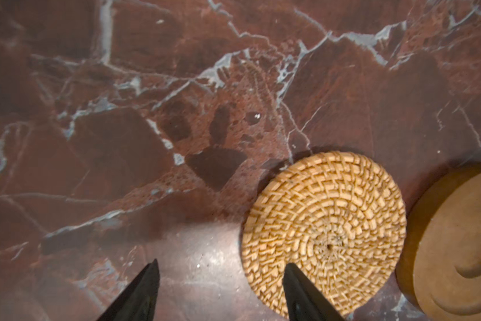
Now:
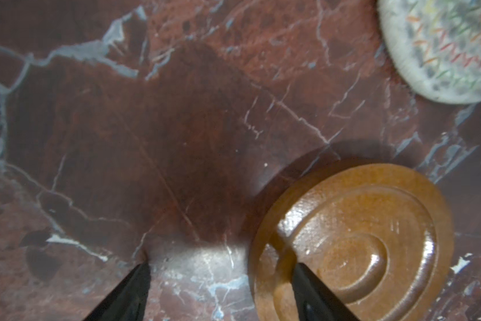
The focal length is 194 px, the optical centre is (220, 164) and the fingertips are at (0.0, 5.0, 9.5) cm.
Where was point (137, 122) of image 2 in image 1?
[372, 97]
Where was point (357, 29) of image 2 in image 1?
out of view
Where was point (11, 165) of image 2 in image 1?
[284, 104]
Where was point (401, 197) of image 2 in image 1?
out of view
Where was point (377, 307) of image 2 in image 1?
out of view
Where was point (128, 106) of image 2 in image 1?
[372, 84]
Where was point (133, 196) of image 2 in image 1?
[349, 149]
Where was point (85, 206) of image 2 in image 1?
[315, 148]
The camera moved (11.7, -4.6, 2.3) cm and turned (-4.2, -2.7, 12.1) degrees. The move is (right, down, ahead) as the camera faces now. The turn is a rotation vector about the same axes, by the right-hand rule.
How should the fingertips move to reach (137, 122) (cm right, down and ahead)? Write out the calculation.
In image 1: (372, 97)
Lens distortion: small
Corrected for the turn = (372, 97) rotated by (4.2, 2.7, -12.1) degrees = (373, 44)
Shift in x = 373 - 137 = 236 px
Pixels from centre = 373 - 220 = 153 px
Depth = (focal length × move right - pixels from centre × move ahead) / shift = (194 × 11.7 - 153 × 2.3) / 236 = (2269.8 - 351.9) / 236 = 1917.9 / 236 = 8.1 cm
Right of the camera ≈ -3.5 cm
Down from the camera ≈ -1.6 cm
From the fingertips = (right, down, depth) - fingertips = (-3.5, -1.6, 8.1) - (0.0, 5.0, 9.5) = (-3.5, -6.6, -1.4) cm
Would closing now pinch that exact spot? no
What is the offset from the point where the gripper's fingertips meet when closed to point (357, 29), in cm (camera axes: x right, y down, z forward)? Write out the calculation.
In image 1: out of view, so can't triangulate
Depth by eye ≈ 8.3 cm
Right of the camera ≈ 5.9 cm
Down from the camera ≈ -5.4 cm
From the fingertips = (right, down, depth) - fingertips = (5.9, -5.4, 8.3) - (0.0, 5.0, 9.5) = (5.9, -10.4, -1.2) cm
Would closing now pinch that exact spot? no
